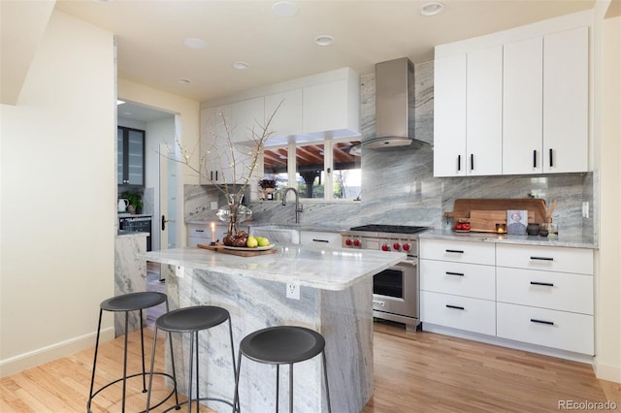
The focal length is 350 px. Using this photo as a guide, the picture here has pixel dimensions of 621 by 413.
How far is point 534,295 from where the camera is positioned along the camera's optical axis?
2729mm

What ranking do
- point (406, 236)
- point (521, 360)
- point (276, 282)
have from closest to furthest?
point (276, 282) < point (521, 360) < point (406, 236)

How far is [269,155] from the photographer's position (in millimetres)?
5090

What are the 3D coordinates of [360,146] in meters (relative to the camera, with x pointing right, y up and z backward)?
(0.59, 0.71, -4.16)

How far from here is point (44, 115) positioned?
266 cm

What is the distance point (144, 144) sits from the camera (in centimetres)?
683

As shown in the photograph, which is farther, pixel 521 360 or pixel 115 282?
pixel 115 282

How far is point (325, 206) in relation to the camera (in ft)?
14.7

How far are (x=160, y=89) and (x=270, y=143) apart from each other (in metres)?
1.57

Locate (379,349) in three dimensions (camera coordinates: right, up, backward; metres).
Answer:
(0.57, -1.17, -2.88)

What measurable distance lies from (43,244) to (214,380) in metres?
1.74

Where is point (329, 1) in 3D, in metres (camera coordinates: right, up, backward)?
(0.14, 1.51, -2.58)

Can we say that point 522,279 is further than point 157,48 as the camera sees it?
No

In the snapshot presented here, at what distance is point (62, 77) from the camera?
2.77 metres

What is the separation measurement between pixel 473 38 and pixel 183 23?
2.50 m

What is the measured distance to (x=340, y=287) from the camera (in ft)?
4.54

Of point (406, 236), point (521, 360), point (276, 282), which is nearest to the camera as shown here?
point (276, 282)

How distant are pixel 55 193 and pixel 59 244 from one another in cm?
40

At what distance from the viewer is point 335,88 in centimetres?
390

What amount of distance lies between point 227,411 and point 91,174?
2186 mm

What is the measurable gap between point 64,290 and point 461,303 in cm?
327

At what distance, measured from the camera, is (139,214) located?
22.1 feet

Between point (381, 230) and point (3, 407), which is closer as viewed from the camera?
point (3, 407)
